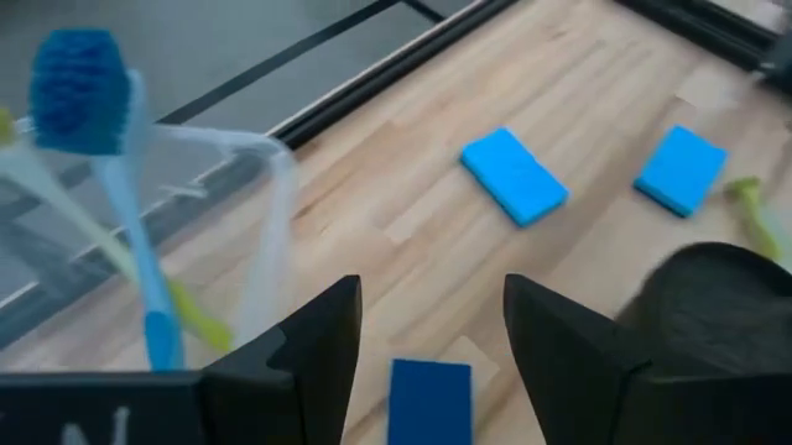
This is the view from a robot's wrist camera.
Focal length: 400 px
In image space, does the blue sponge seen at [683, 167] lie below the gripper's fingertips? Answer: No.
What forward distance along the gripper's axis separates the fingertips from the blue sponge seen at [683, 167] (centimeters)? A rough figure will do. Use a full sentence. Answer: The approach-axis offset between the TCP and the blue sponge seen at [683, 167] is 33 cm.
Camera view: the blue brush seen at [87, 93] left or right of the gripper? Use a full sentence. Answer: With respect to the fingers, the blue brush seen at [87, 93] is located on the left.
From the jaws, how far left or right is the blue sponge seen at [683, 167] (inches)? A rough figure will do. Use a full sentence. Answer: Laterally, the blue sponge seen at [683, 167] lies away from the gripper tips by 12 in to the right.
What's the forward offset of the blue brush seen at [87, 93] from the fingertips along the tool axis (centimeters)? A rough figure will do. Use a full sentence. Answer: Moving straight along its axis, the tool tip reaches the level of the blue brush seen at [87, 93] after 12 cm.
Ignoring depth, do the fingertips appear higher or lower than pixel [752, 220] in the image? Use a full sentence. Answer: In the image, the fingertips appear lower than pixel [752, 220].
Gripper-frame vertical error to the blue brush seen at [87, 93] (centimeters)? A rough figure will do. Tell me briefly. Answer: You'd move 5 cm up.
